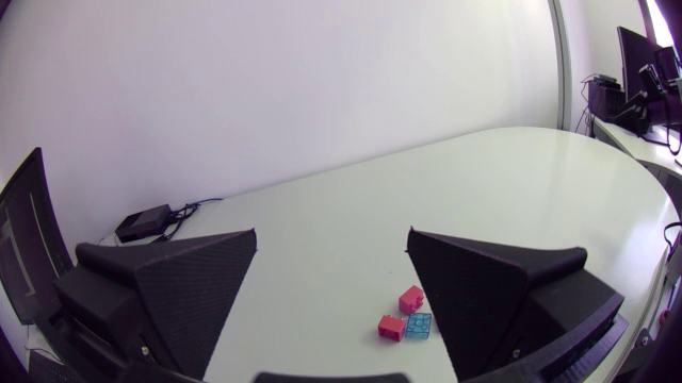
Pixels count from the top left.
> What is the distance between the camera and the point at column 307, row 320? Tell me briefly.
The point at column 307, row 320 sits 319 mm from the camera.
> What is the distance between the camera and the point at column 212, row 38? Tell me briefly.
The point at column 212, row 38 sits 590 mm from the camera.
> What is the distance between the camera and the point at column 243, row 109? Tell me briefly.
The point at column 243, row 109 sits 695 mm from the camera.
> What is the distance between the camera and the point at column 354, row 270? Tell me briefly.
The point at column 354, row 270 sits 398 mm from the camera.
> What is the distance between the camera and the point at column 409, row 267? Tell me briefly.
The point at column 409, row 267 sits 372 mm from the camera.
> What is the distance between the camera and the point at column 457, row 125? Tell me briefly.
The point at column 457, row 125 sits 837 mm from the camera.
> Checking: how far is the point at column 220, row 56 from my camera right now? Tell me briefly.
The point at column 220, row 56 has a depth from the camera of 618 mm.
